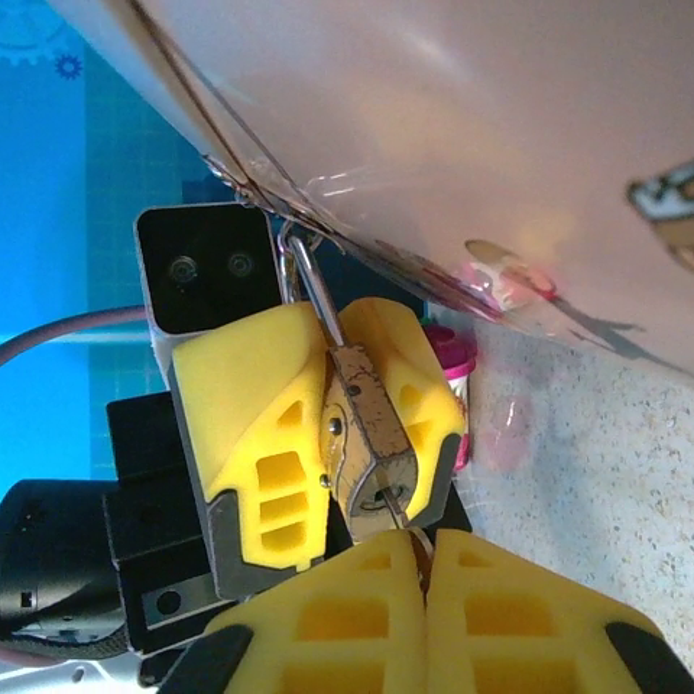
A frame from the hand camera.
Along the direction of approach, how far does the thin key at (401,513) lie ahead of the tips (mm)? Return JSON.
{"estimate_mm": 17}

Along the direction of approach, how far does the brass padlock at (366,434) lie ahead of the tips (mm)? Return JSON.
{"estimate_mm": 11}

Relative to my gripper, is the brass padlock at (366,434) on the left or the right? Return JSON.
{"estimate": "left"}

